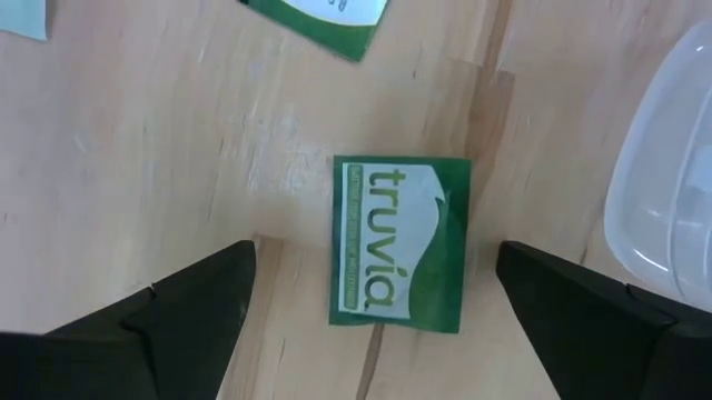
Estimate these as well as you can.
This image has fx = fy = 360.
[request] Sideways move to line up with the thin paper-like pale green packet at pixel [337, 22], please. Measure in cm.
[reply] left: 1.5
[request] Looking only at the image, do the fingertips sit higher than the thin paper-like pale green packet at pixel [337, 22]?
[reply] no
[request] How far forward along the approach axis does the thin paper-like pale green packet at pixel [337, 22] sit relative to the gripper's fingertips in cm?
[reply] 2.0
